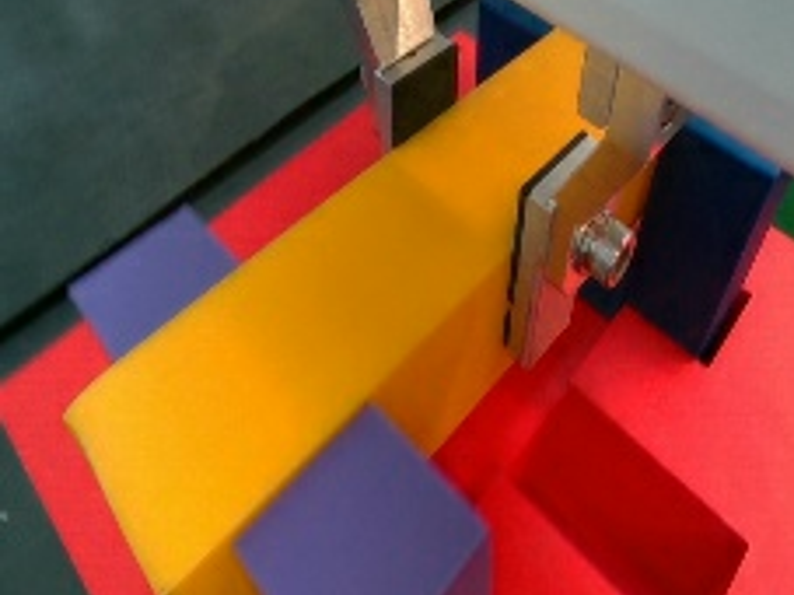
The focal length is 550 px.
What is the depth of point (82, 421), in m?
0.096
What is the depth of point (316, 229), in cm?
11.7
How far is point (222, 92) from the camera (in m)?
0.302
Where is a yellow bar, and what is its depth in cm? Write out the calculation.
Pixel: (390, 292)
Endpoints: (139, 559), (579, 55)
Span in pixels = sqrt((579 - 139)^2 + (559 - 55)^2) = 669 px
True span: about 14.1 cm
Depth = focal length * true span / span in pixels = 550 * 14.1 / 669 = 11.6 cm
